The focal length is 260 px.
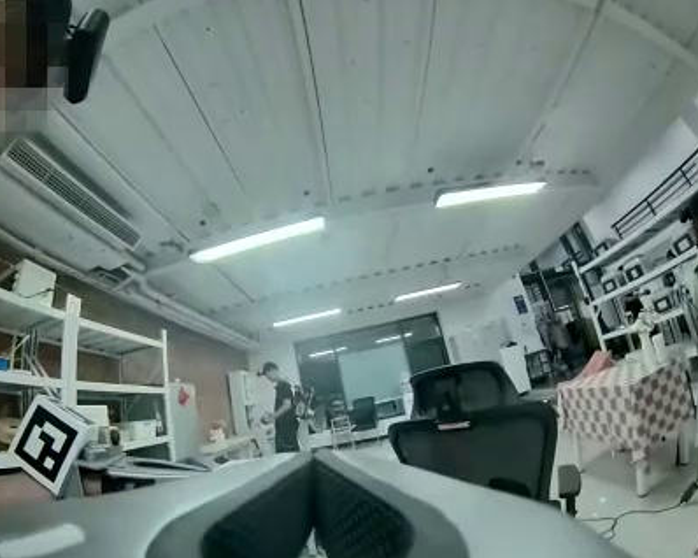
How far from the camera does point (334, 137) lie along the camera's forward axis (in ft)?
6.328

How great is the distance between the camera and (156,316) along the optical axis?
116.08 inches

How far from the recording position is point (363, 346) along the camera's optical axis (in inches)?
190.83

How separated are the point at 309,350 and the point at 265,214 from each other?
2.989 meters

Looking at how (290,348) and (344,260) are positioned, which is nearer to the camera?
(344,260)

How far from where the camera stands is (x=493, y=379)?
0.675 metres

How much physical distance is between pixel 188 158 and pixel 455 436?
7.356 ft

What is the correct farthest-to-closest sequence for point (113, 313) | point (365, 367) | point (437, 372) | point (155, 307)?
point (365, 367)
point (155, 307)
point (113, 313)
point (437, 372)

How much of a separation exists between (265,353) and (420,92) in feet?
15.060

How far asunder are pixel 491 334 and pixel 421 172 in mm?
3976

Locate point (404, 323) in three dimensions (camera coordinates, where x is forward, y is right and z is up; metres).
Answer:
(5.057, 1.079, -0.848)

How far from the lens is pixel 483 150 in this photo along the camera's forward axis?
2347mm

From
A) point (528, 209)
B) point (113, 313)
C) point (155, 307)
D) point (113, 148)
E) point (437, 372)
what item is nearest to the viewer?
point (437, 372)

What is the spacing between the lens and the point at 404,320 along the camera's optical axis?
5092 millimetres

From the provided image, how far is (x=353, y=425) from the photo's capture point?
4450mm

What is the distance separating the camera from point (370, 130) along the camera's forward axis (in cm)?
195.1

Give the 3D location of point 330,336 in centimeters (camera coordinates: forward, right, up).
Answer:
(493.4, -34.2, -108.2)

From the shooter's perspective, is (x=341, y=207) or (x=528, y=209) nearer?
(x=341, y=207)

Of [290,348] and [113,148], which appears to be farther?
[290,348]

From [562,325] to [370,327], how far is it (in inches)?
174.91

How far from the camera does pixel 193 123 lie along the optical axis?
1473mm

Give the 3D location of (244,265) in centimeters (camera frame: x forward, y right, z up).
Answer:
(319.3, -131.0, 19.0)

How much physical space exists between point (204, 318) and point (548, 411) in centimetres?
393.8
